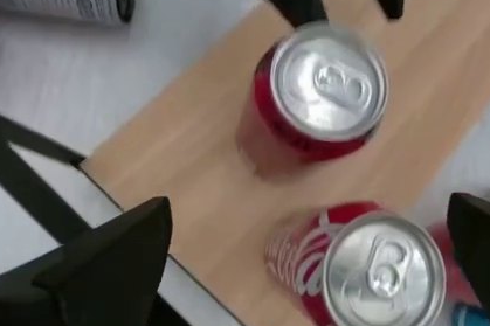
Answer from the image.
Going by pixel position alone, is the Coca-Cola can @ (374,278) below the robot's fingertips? Yep.
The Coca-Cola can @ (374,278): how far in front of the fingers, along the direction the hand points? Around 32 millimeters.
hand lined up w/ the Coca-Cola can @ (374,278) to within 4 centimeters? Nope.
